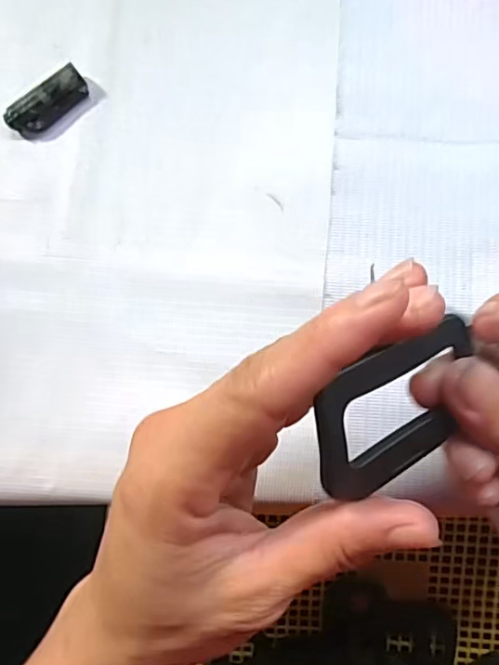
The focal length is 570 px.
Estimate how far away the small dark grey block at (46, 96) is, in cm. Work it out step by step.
Opposite edges: (12, 130), (80, 74)
Actual size ~ 4.0 cm
Apparent size = sqrt((80 - 12)**2 + (130 - 74)**2) = 88 px
Distance from the camera = focal length * actual size / apparent size = 570 * 4.0 / 88 = 25.9 cm
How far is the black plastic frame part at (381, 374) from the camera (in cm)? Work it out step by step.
Opposite edges: (319, 452), (473, 348)
Actual size ~ 5.1 cm
Apparent size = sqrt((473 - 319)**2 + (452 - 348)**2) = 186 px
Distance from the camera = focal length * actual size / apparent size = 570 * 5.1 / 186 = 15.6 cm
